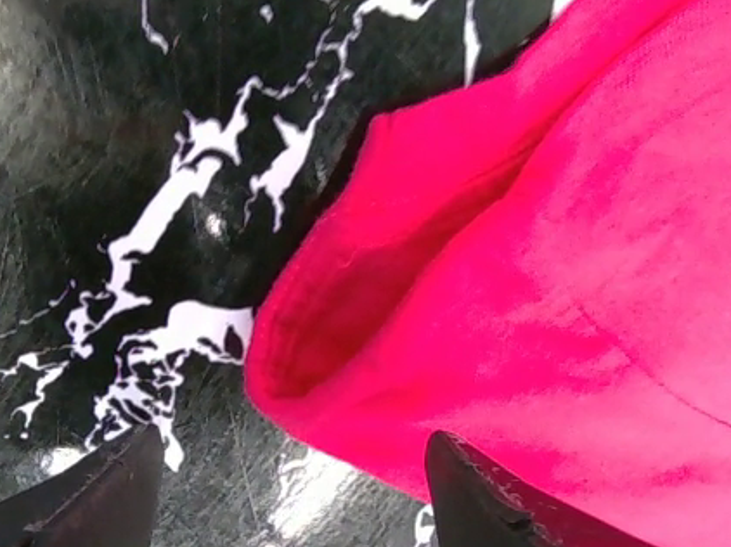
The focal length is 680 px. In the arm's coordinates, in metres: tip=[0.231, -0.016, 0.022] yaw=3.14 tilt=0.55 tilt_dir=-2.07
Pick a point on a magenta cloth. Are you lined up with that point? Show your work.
Magenta cloth: at (579, 267)
Going straight down, the gripper lands at: (284, 436)
Gap right in the picture ≈ 0.071 m
Gap up in the picture ≈ 0.037 m
Picture right, in the arm's axes = (cos(yaw), sin(yaw)) = (cos(3.14), sin(3.14)) = (-1.000, 0.002)
Picture up, in the arm's axes = (-sin(yaw), cos(yaw)) = (-0.002, -1.000)
Move = gap right × picture right + gap up × picture up = 0.071 × (-1.000, 0.002) + 0.037 × (-0.002, -1.000) = (-0.071, -0.037) m
New position = tip + move = (0.231, -0.016) + (-0.071, -0.037) = (0.160, -0.053) m
Distance to move = √((-0.071)² + (-0.037)²) = 0.080 m
Lined up (within 0.02 m)? 0.080 ≥ 0.02, so no
